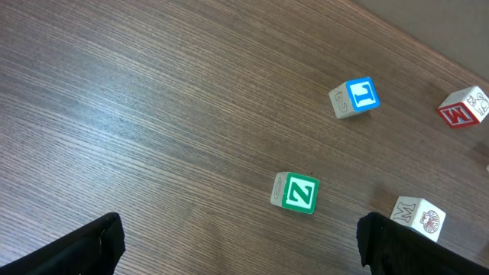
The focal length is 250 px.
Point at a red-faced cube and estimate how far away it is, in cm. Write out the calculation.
Position in the image: (464, 108)
Edges: (458, 91), (470, 125)
Size in pixels = √((470 − 458)² + (125 − 91)²) = 36 px
Physical size ≈ 4.0 cm
Distance = focal length × physical size ÷ size in pixels = 250 × 4.0 ÷ 36 = 27.8 cm
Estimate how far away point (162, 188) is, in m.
0.219
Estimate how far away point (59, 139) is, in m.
0.210
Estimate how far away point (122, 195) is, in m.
0.211
